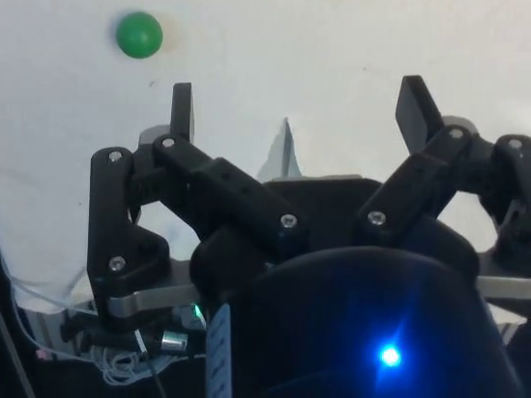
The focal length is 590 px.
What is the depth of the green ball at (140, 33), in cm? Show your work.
Physical span ≈ 4.3 cm
Edge pixels: (123, 51), (155, 19)
Span in pixels = sqrt((155 - 123)^2 + (51 - 19)^2) = 45 px
Distance from the camera = focal length * physical span / span in pixels = 590 * 4.3 / 45 = 56.4 cm
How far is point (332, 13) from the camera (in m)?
0.58
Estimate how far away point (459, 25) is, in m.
0.60
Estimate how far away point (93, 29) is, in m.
0.59
